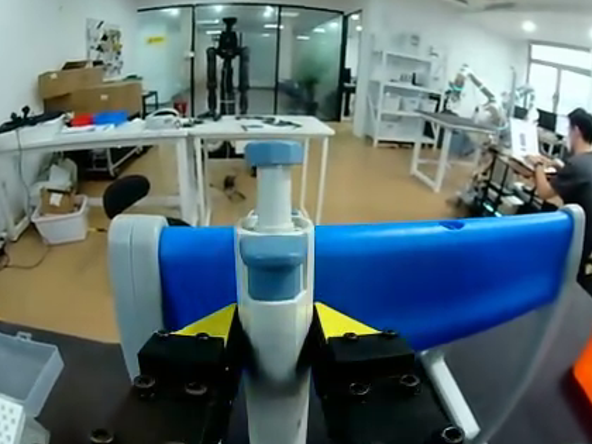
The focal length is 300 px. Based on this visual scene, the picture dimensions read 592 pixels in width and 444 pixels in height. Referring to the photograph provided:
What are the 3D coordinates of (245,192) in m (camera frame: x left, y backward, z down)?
(0.439, -2.603, -0.258)

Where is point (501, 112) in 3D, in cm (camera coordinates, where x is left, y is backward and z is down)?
(-180.3, -202.1, -89.2)

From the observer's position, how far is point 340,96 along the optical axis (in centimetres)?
552.5

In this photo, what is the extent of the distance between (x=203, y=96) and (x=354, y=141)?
9.612 ft

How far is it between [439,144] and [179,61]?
4.85 m

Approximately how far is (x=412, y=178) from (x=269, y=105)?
3.35 m

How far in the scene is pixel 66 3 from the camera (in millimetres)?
1907

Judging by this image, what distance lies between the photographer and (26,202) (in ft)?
5.77

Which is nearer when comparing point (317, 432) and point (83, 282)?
point (317, 432)

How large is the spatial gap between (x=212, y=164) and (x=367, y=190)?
5.555 feet

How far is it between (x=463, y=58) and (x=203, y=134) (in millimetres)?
4806

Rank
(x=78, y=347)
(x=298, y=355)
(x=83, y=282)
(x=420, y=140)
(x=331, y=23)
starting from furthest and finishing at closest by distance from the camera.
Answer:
(x=331, y=23) → (x=420, y=140) → (x=83, y=282) → (x=78, y=347) → (x=298, y=355)

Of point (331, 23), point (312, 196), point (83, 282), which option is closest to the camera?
point (83, 282)

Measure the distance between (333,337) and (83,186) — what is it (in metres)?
3.13

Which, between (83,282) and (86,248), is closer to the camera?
(83,282)

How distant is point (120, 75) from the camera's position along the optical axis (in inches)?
151.01

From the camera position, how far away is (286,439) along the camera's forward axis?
3.78 inches

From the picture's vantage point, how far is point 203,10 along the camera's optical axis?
429.8 centimetres

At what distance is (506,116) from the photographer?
2307 mm

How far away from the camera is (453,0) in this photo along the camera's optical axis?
10.792 ft

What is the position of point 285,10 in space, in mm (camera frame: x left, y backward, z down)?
(130, -4546, -3900)

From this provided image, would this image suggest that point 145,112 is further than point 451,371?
Yes

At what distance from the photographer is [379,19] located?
3588 millimetres
